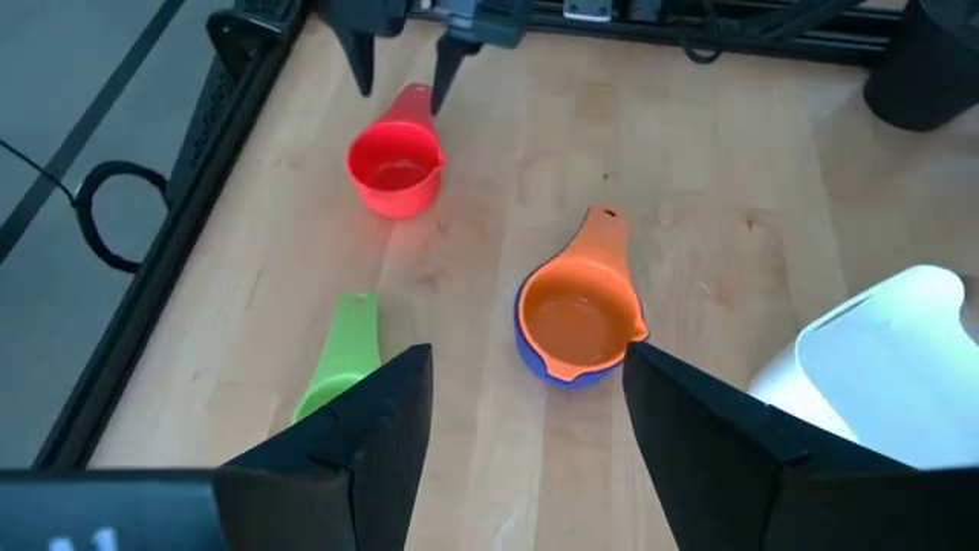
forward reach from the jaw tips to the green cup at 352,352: 20cm
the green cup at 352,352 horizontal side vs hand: left
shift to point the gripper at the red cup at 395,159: left 10cm, then up 1cm
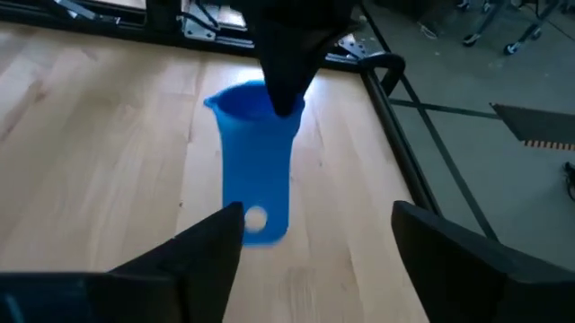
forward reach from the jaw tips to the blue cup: 6cm
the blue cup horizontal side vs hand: left
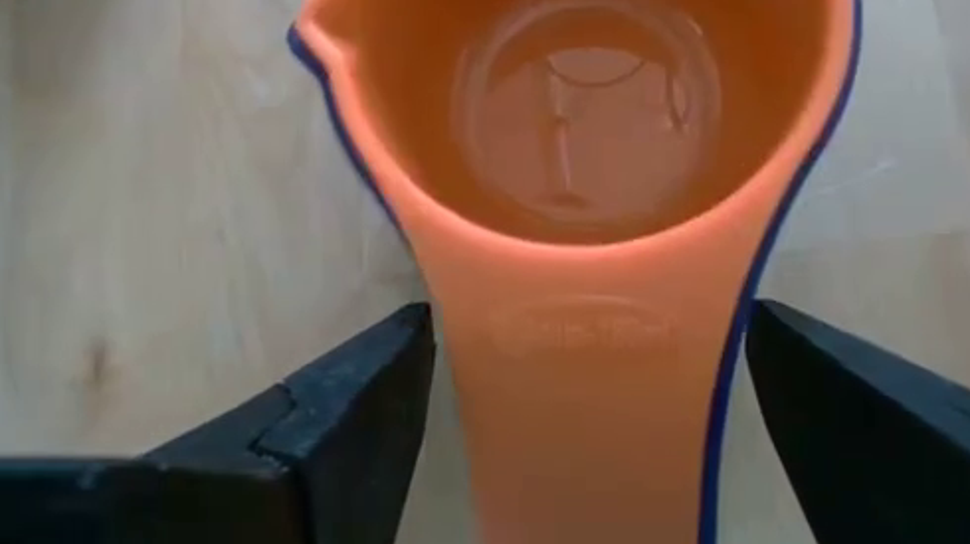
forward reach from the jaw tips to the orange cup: 4cm
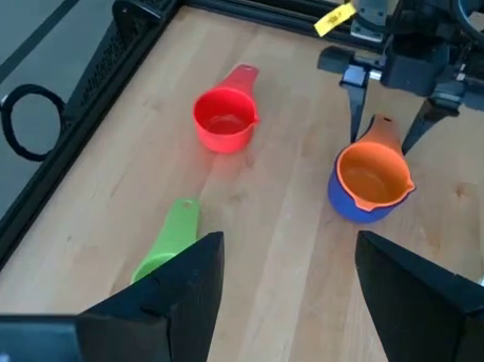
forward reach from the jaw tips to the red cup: 35cm
